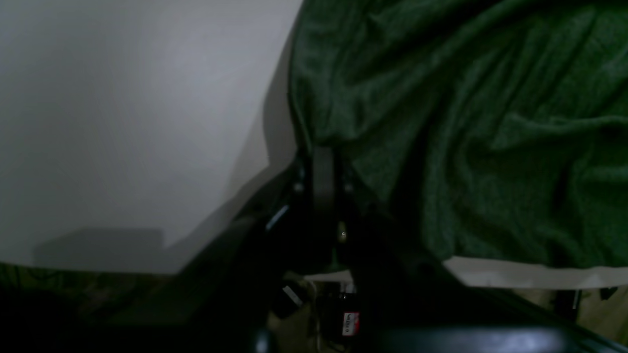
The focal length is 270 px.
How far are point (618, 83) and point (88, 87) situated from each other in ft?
0.832

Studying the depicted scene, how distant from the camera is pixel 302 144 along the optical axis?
0.119 metres

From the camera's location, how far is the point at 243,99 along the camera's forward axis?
0.118 metres

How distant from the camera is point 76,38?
10.8cm

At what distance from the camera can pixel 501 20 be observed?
0.130 meters

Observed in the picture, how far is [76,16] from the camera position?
108mm

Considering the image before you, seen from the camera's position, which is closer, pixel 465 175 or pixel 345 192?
pixel 345 192

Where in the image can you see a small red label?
[350, 322]

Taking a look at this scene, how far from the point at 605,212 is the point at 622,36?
9.4cm

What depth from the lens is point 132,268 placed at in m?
0.112

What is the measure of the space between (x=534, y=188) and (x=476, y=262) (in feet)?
0.160

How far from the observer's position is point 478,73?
0.128m

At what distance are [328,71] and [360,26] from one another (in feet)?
0.085

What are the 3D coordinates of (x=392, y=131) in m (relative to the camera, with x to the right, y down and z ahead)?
(0.036, -0.021, 0.124)

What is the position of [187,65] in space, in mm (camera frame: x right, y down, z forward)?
(-53, -46, 114)

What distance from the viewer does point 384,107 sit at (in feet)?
0.398
